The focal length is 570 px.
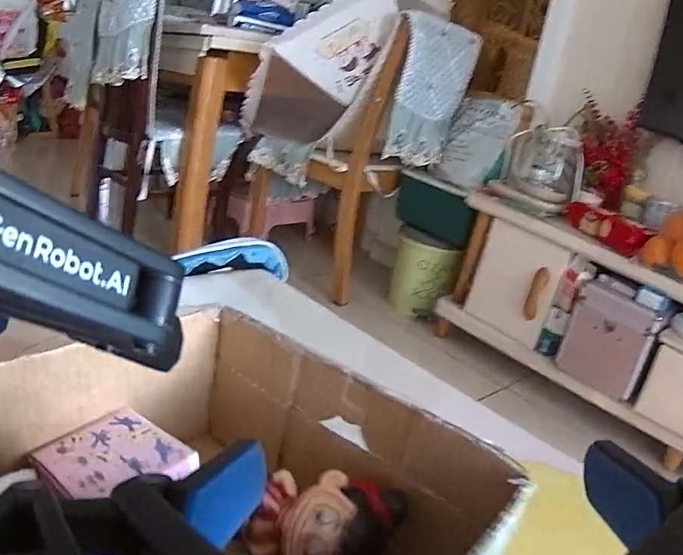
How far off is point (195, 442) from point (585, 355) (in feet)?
3.539

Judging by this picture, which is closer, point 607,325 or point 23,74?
point 607,325

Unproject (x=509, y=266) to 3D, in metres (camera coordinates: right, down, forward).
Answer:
(0.413, -0.030, 1.361)

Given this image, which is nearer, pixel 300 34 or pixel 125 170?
pixel 300 34

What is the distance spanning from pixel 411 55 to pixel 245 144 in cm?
64.9

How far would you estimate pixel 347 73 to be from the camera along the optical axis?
142.9 centimetres

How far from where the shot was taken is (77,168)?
217.6 centimetres

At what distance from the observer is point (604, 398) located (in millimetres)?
1166

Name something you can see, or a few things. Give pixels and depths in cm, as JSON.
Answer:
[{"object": "doll", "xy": [328, 524], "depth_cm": 24.1}, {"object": "pink carton", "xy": [115, 455], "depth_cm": 25.2}, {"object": "yellow sheet", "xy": [557, 520], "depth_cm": 34.0}, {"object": "box", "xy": [355, 413], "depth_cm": 27.6}]

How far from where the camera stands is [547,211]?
132.0cm

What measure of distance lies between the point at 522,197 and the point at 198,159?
907 millimetres

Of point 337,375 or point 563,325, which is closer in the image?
point 337,375

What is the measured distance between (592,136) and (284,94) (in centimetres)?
84.4

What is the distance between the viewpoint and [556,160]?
52.71 inches

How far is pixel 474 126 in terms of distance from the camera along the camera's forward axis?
5.281 feet

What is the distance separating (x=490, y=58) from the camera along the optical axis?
1659 millimetres

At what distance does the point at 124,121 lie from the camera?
154.1cm

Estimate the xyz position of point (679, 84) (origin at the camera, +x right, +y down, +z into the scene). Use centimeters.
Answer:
(83.3, -51.0, 119.1)
